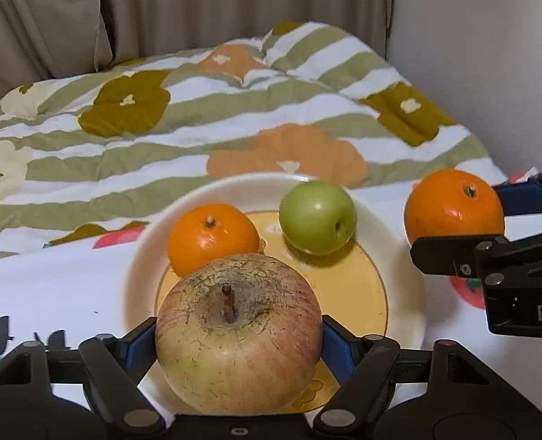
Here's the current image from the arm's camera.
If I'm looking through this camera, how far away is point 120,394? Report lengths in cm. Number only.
6.4
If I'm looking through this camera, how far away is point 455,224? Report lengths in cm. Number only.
14.0
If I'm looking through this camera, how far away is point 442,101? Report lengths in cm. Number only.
98.0
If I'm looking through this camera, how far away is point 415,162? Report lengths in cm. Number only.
60.5
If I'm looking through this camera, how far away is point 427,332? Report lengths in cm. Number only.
21.1
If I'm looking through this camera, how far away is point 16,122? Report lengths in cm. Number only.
79.2
